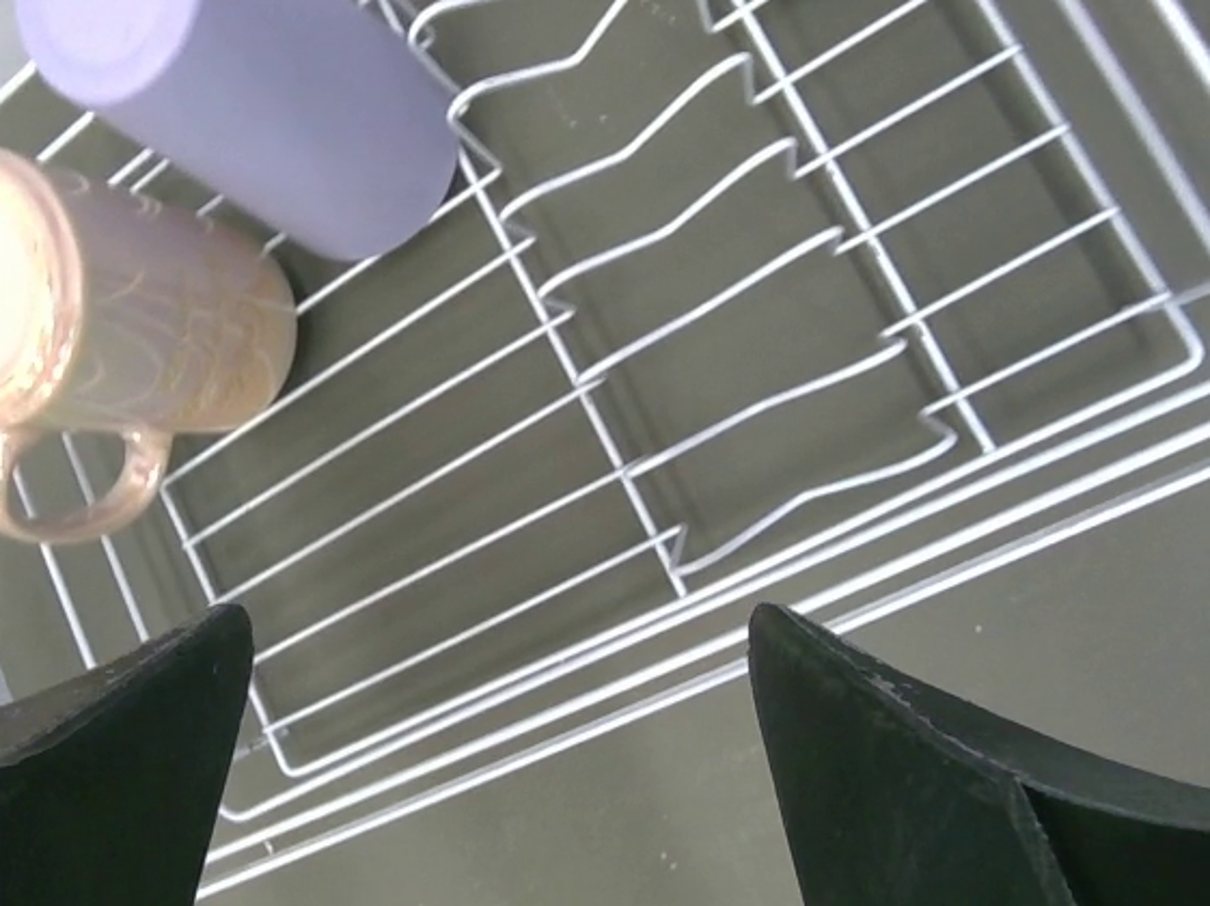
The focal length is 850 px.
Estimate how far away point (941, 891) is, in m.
0.081
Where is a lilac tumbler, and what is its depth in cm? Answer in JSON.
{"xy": [277, 91], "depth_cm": 23.5}
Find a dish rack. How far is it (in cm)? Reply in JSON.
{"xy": [781, 305], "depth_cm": 30.2}
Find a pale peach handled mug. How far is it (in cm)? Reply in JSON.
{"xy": [48, 300], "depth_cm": 24.0}
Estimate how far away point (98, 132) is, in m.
0.402
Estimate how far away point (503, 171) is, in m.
0.336
